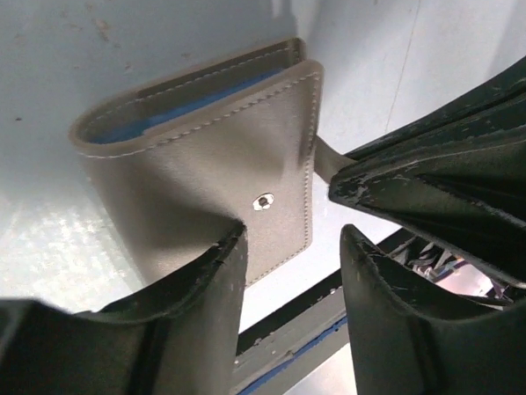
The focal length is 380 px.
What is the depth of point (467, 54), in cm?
21.3
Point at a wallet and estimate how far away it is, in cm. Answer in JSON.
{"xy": [194, 146], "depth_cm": 10.4}
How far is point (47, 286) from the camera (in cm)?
12.2
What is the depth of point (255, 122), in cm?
11.6
